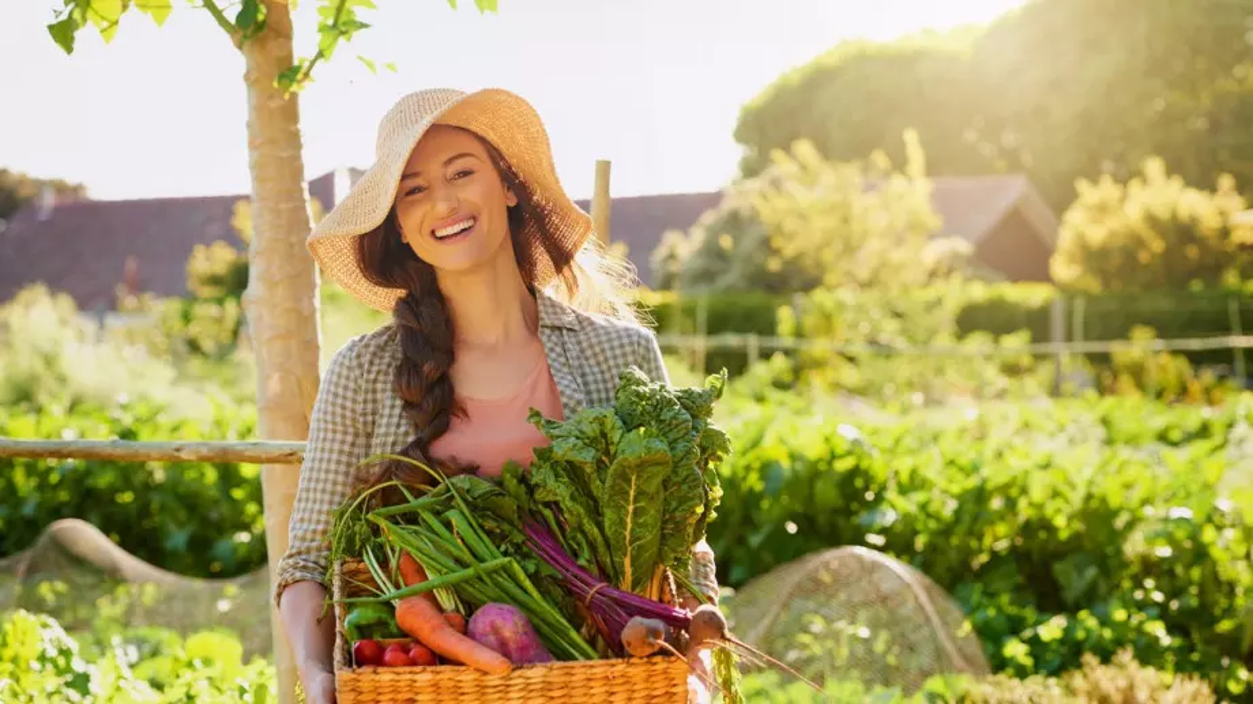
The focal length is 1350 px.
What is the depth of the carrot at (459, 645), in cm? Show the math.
Edges: (401, 600), (497, 675)
Real span ≈ 17.2 cm
Span in pixels = √((497 - 401)² + (675 - 600)²) = 122 px
Depth = focal length · real span / span in pixels = 1350 · 17.2 / 122 = 190.3 cm
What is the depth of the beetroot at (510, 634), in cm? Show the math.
Edges: (474, 611), (553, 661)
Real span ≈ 13.2 cm
Span in pixels = √((553 - 474)² + (661 - 611)²) = 93 px
Depth = focal length · real span / span in pixels = 1350 · 13.2 / 93 = 191.6 cm
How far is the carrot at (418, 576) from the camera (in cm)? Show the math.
Edges: (403, 551), (429, 607)
Real span ≈ 9.6 cm
Span in pixels = √((429 - 403)² + (607 - 551)²) = 62 px
Depth = focal length · real span / span in pixels = 1350 · 9.6 / 62 = 209.0 cm
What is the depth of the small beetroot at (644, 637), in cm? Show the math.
Edges: (621, 636), (665, 636)
Real span ≈ 6.1 cm
Span in pixels = 665 - 621 = 44 px
Depth = focal length · real span / span in pixels = 1350 · 6.1 / 44 = 187.2 cm
